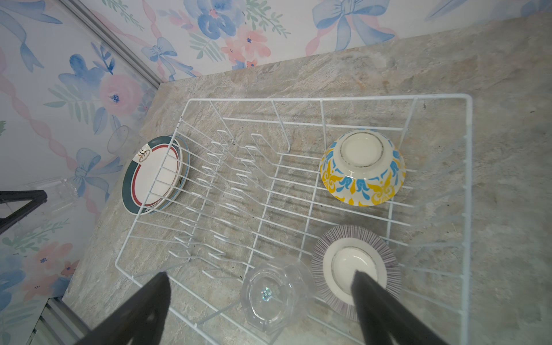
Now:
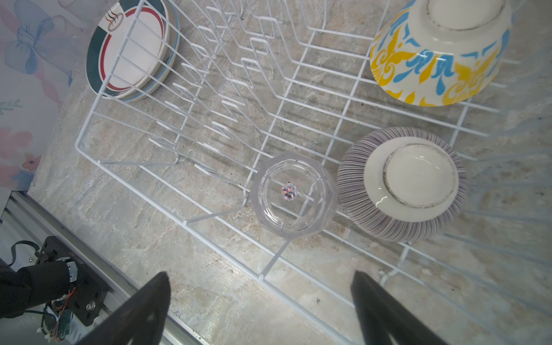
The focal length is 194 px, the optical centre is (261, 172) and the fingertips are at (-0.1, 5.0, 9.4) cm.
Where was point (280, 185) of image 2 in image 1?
[260, 289]
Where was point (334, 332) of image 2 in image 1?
out of view
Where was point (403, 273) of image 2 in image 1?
out of view
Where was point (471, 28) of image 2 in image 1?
[367, 165]
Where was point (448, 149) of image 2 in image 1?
[377, 244]
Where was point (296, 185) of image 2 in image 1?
[271, 288]
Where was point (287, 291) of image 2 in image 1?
out of view
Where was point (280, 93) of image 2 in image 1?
[263, 201]
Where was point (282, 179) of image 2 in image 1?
[261, 284]
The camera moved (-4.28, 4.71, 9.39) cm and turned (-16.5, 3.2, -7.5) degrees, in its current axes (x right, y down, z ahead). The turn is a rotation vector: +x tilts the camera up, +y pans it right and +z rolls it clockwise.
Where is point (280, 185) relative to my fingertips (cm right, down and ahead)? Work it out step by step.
Match in image 1: (260, 289)
Lens distortion: small
Without the rotation = (260, 289) rotated by (16.5, -3.2, 7.5) degrees = (240, 221)
Parallax in x = 240 - 280 = -40 px
Pixels from centre = 240 - 261 = -21 px
Depth = (focal length * move right - pixels from centre * move ahead) / parallax = (194 * (-4.28) - (-21) * 9.39) / (-40) = (-830.32 - (-197.19)) / (-40) = -633.13 / (-40) = 15.8 cm
Right of the camera = (x - centre x) * depth / focal length = (280 - 261) * 15.8 / 194 = 1.5 cm
Down from the camera = (y - centre y) * depth / focal length = (185 - 172) * 15.8 / 194 = 1.1 cm
Offset = (right, down, depth) - fingertips = (1.5, 1.1, 15.8) - (-0.1, 5.0, 9.4) = (1.6, -3.9, 6.4) cm
Between the fingers? no
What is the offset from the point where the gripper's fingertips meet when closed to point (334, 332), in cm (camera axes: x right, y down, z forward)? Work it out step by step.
Match in image 1: out of view, so can't triangulate
Estimated depth: about 13.0 cm
Right of the camera: about 5.0 cm
Down from the camera: about 10.1 cm
Offset = (right, down, depth) - fingertips = (5.0, 10.1, 13.0) - (-0.1, 5.0, 9.4) = (5.1, 5.1, 3.6) cm
Between the fingers? no
